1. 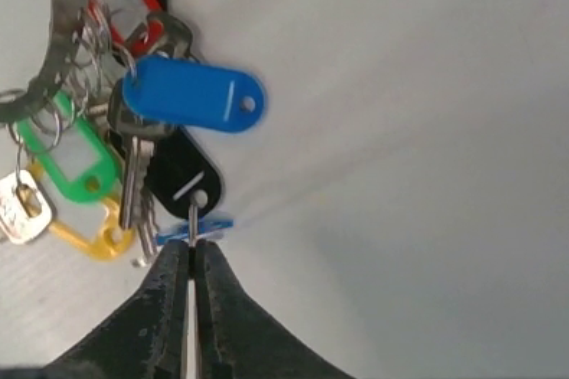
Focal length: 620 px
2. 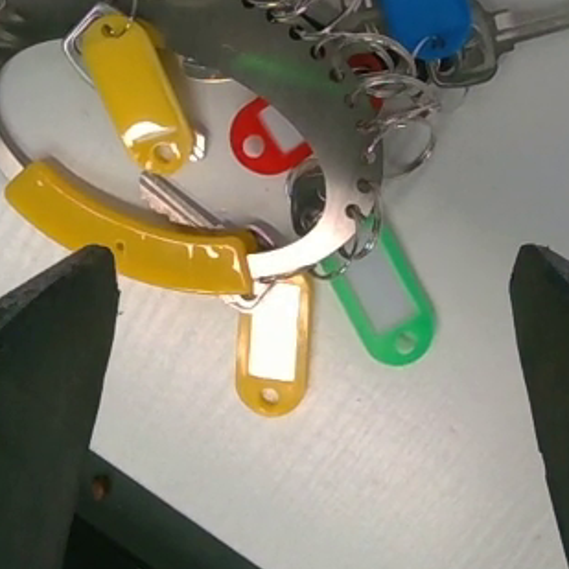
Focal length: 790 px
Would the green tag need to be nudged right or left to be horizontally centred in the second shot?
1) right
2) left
2
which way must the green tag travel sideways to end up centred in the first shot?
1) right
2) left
1
